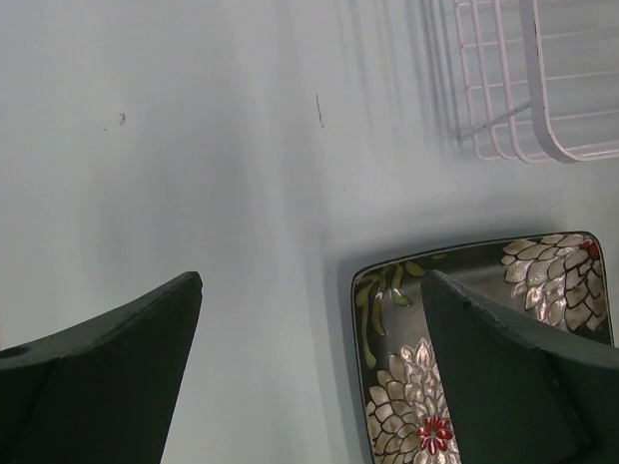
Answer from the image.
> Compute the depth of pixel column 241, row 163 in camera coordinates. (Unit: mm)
About 284 mm
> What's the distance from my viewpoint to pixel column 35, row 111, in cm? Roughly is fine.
About 27 cm
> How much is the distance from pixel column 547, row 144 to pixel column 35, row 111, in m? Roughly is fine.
About 0.32 m
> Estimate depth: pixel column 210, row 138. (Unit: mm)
About 282 mm
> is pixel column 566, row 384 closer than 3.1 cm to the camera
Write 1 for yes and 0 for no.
0
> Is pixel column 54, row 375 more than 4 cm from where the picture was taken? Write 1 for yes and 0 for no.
1
